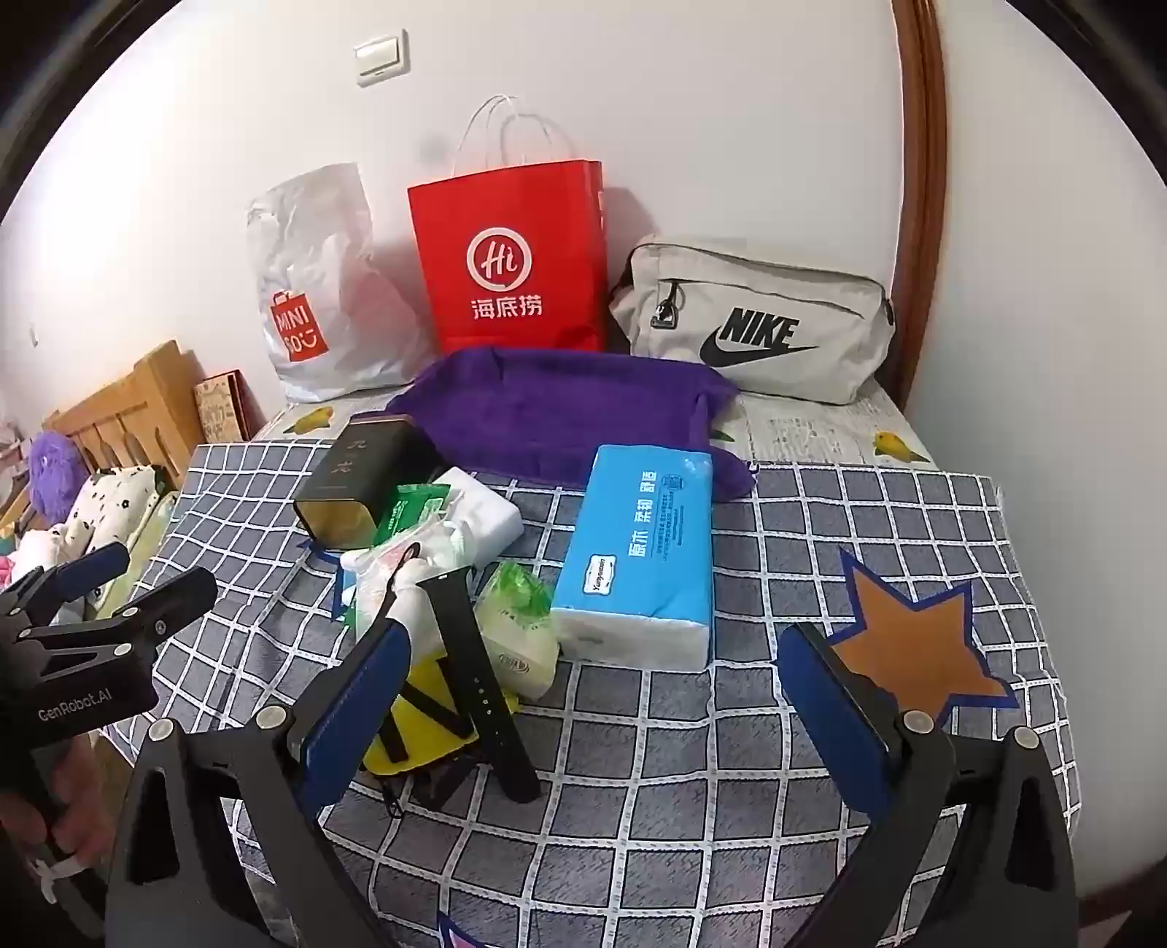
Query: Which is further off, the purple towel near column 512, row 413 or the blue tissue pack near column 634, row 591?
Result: purple towel
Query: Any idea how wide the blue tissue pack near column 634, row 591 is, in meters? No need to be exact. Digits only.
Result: 0.09
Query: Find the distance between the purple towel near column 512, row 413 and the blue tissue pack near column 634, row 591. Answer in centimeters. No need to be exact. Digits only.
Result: 31
